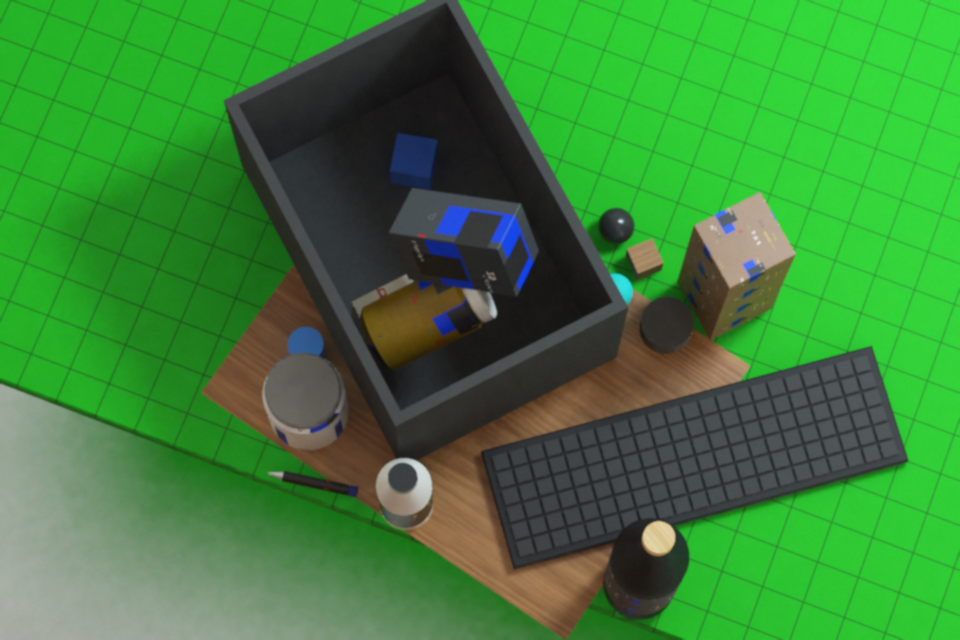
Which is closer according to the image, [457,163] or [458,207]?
[458,207]

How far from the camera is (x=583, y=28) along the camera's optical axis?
291.2 cm

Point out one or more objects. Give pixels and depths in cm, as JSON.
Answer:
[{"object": "keyboard", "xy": [694, 456], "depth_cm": 278.1}, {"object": "box", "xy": [464, 241], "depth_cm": 257.3}]

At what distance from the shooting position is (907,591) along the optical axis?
9.059 feet

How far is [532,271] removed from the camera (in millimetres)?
2840

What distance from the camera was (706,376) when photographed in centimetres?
281.6

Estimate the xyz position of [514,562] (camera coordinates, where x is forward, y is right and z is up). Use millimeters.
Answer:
(2753, 36, -254)

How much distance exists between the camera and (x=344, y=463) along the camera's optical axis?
2.792 m

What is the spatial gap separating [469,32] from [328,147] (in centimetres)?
27.1

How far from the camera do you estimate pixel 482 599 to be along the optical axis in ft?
11.215

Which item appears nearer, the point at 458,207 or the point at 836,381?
the point at 458,207

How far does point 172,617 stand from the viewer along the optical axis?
3.411 meters

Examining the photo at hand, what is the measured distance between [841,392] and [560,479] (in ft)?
1.030

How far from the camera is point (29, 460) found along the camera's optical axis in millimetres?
3461

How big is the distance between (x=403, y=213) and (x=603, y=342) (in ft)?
0.844

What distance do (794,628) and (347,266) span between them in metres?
0.613

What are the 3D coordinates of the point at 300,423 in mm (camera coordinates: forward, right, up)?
(2688, -184, -106)
